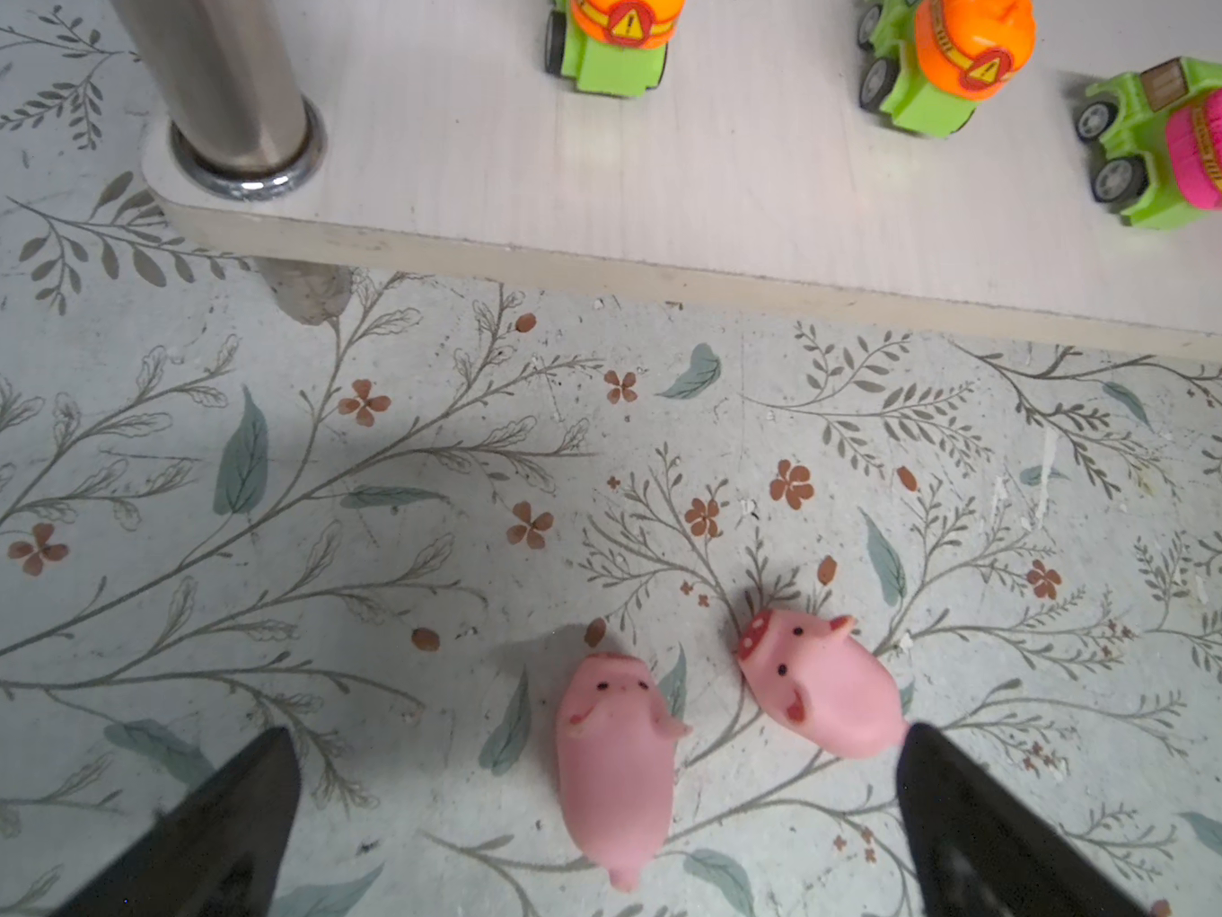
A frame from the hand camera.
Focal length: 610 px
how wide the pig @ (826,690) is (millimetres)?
about 33 millimetres
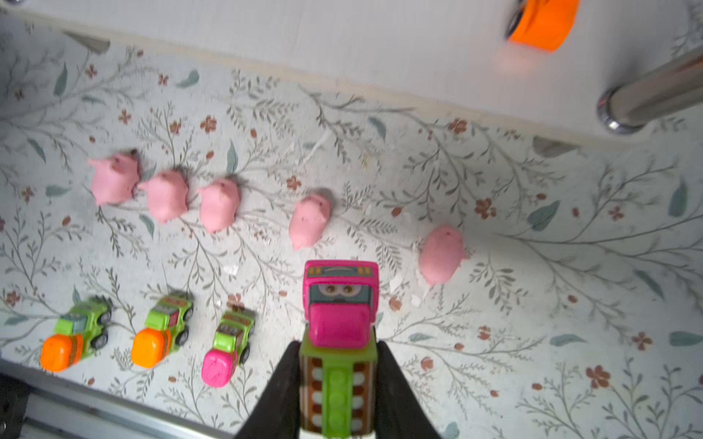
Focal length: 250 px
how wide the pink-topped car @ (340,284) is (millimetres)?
about 25 millimetres
